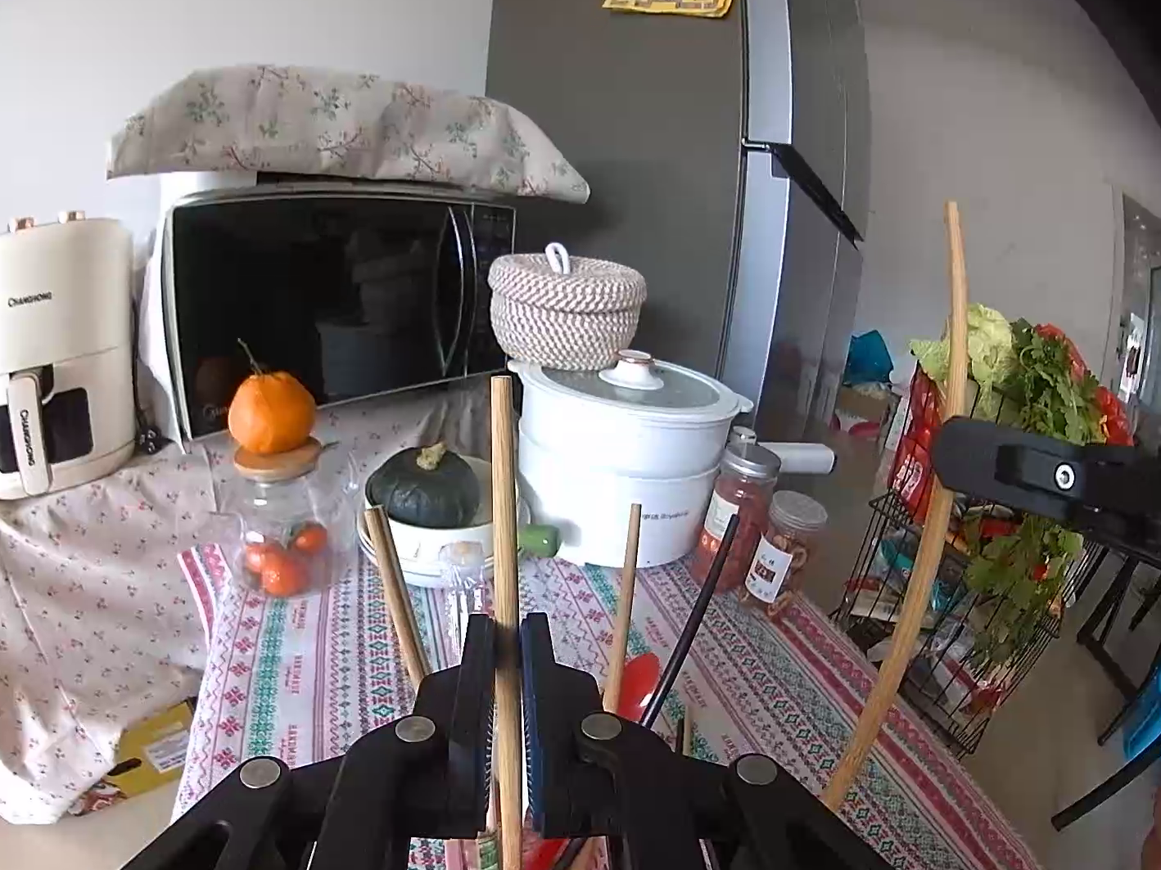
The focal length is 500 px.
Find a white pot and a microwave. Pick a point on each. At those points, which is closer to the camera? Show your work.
White pot: at (639, 430), depth ≈ 43.0 cm
Microwave: at (349, 286), depth ≈ 52.0 cm
Compare the depths: 43.0 < 52.0
Answer: white pot
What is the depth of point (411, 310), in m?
0.597
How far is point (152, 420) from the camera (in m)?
0.495
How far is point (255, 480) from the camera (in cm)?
40.6
